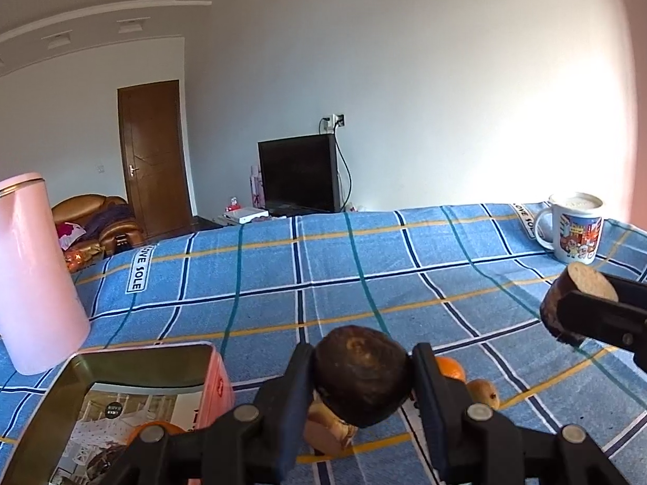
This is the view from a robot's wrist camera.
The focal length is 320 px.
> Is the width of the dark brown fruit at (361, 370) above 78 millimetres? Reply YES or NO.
NO.
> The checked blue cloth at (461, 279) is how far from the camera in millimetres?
391 millimetres.
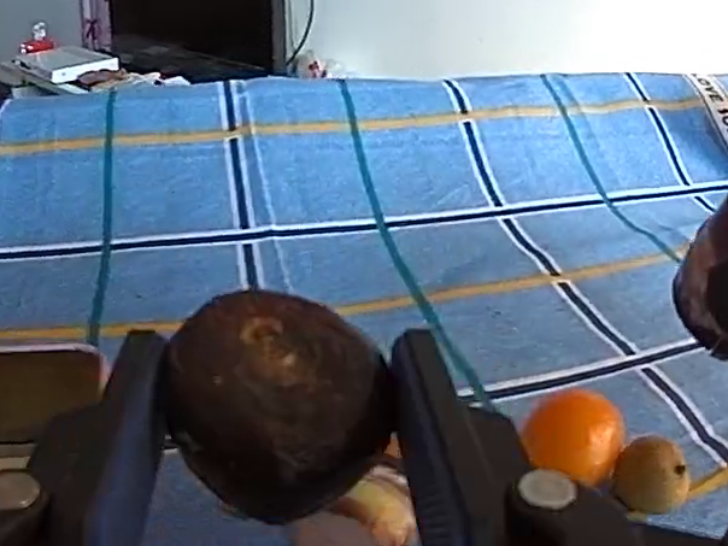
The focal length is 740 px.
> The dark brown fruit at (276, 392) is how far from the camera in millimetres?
105 millimetres.
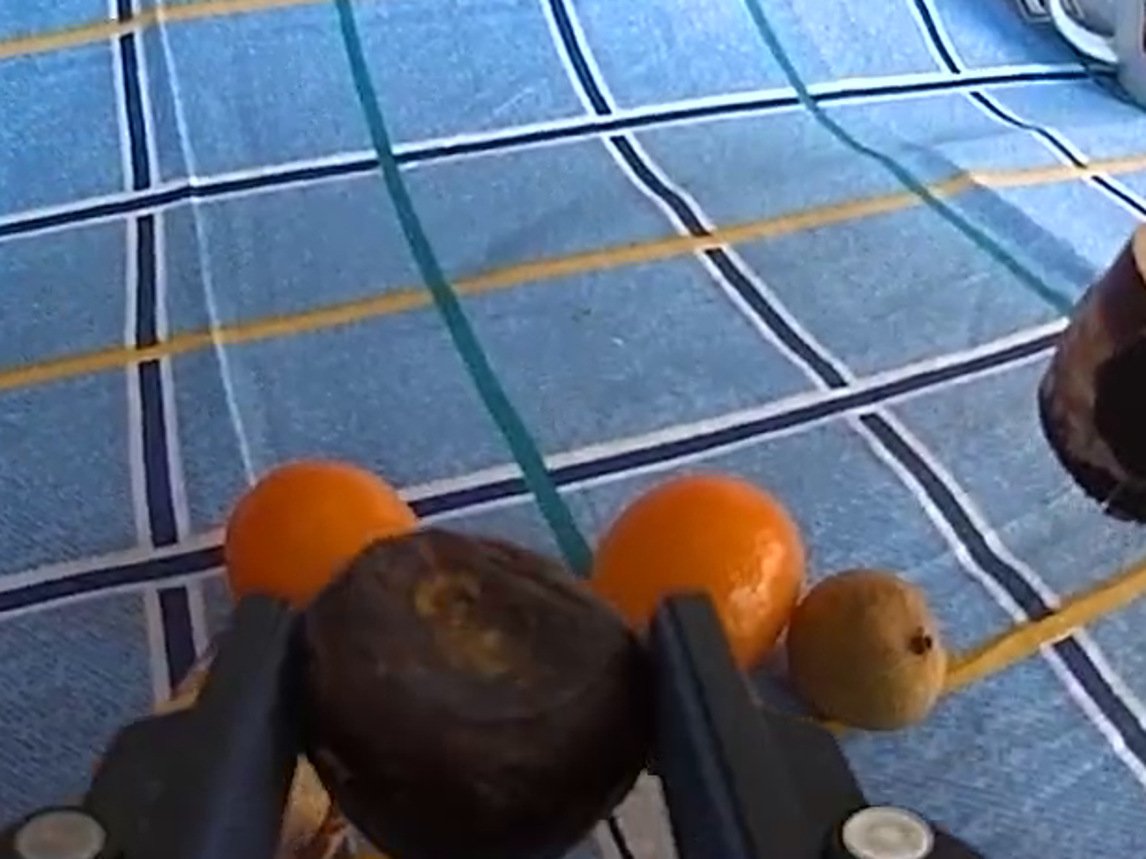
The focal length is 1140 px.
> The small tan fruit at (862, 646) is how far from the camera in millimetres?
170 millimetres.
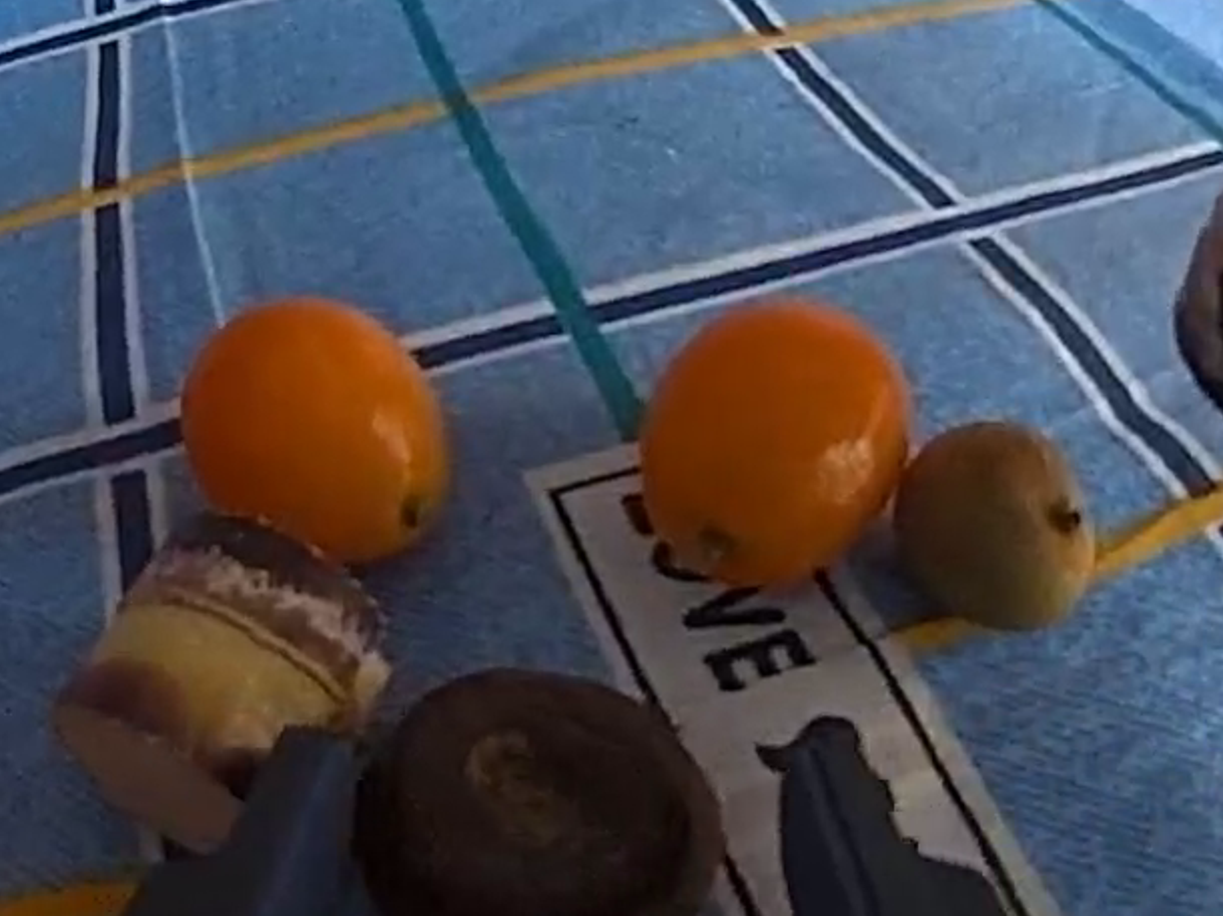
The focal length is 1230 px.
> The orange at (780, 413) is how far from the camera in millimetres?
152 millimetres.
